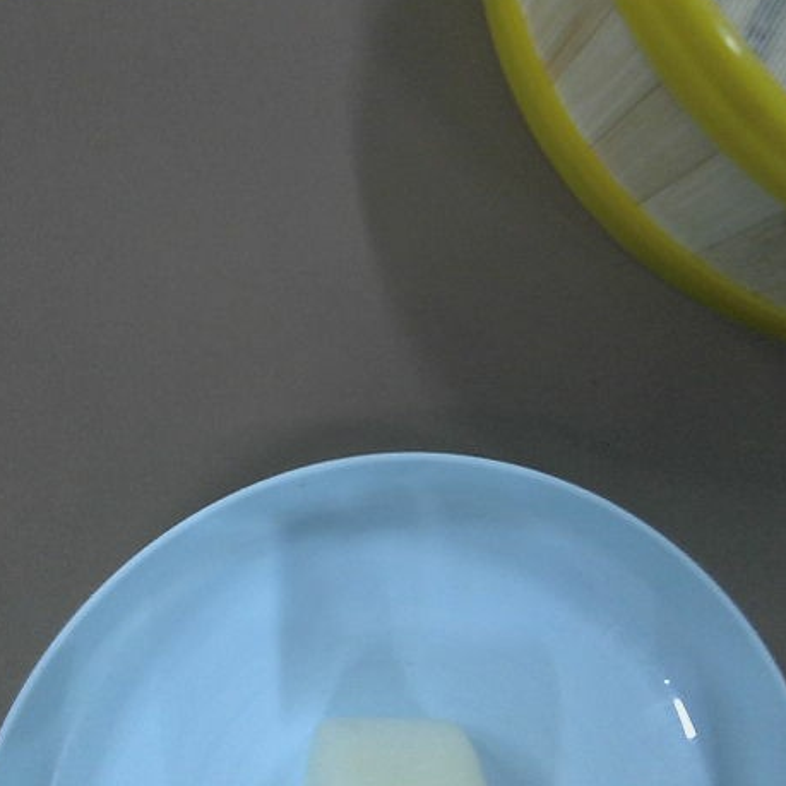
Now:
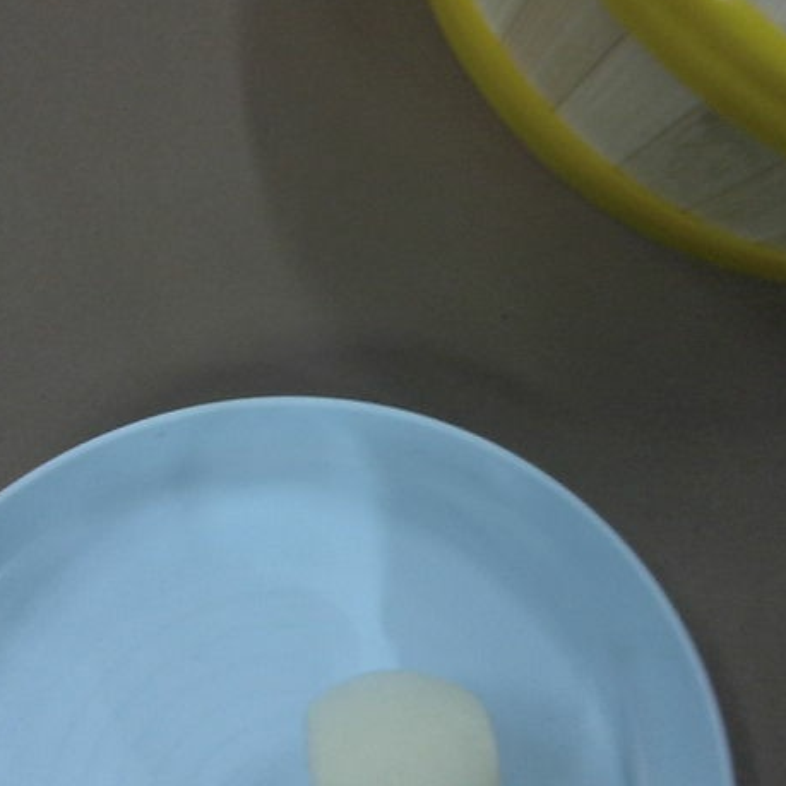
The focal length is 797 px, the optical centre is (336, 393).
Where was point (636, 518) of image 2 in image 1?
[710, 567]
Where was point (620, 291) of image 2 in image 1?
[693, 361]
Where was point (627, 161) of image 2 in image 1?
[707, 251]
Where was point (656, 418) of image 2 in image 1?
[727, 476]
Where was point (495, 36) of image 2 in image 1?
[588, 141]
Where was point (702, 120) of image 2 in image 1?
[784, 224]
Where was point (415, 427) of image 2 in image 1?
[523, 486]
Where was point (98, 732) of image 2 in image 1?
[228, 764]
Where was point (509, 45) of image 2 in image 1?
[601, 149]
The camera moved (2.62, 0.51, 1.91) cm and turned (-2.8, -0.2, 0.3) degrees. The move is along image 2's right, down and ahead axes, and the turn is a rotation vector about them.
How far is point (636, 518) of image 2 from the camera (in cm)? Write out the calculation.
In image 1: (710, 567)
Lens distortion: small
With the camera's turn undone = (710, 567) rotated by (2.8, 0.2, -0.3) degrees = (711, 525)
Parallax in x = 711 - 636 = 75 px
Pixels from centre = 711 - 336 = 375 px
Depth = (focal length * move right - pixels from centre * move ahead) / parallax = (797 * 2.62 - 375 * 1.91) / 75 = (2088.14 - 716.25) / 75 = 1371.89 / 75 = 18.3 cm
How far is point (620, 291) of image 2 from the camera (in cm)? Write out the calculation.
In image 1: (693, 361)
Lens distortion: small
With the camera's turn undone = (693, 361) rotated by (2.8, 0.2, -0.3) degrees = (697, 320)
Parallax in x = 697 - 620 = 77 px
Pixels from centre = 697 - 336 = 361 px
Depth = (focal length * move right - pixels from centre * move ahead) / parallax = (797 * 2.62 - 361 * 1.91) / 77 = (2088.14 - 689.51) / 77 = 1398.63 / 77 = 18.2 cm
